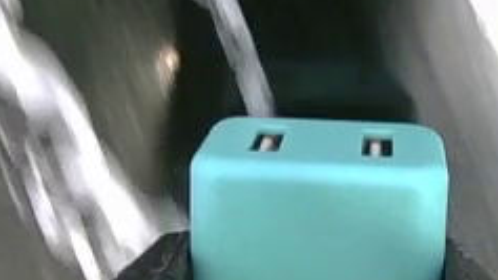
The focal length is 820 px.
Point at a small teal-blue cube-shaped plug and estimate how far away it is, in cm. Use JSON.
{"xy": [320, 215], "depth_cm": 12.3}
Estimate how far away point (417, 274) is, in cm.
12.4
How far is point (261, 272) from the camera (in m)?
0.12
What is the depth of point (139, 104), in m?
0.15
